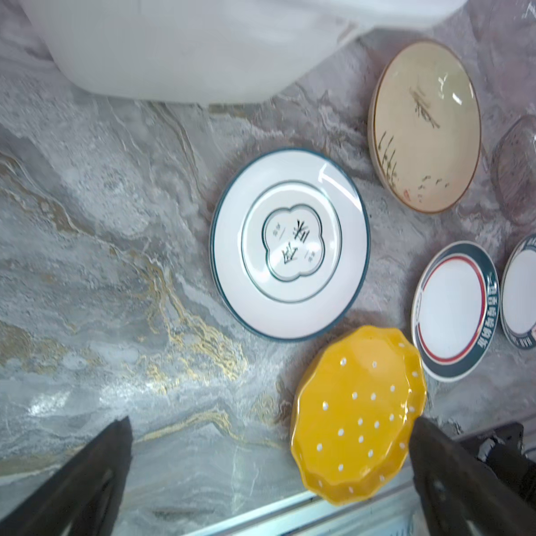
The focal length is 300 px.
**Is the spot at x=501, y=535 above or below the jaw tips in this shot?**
Below.

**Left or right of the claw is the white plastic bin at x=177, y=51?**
Left.

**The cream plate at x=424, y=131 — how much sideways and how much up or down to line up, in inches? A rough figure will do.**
8 in to the right, 2 in up.

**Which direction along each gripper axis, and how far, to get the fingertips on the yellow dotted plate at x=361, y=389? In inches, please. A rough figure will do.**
4 in to the right, 8 in down, 8 in forward.

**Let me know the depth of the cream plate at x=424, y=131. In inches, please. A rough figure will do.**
Around 15 in.

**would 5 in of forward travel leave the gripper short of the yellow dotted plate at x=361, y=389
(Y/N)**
Y.

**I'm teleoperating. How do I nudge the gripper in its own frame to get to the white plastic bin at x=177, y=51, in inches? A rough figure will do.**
2 in to the left, 4 in up, 5 in forward.

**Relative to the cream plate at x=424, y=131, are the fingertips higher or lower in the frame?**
Lower.

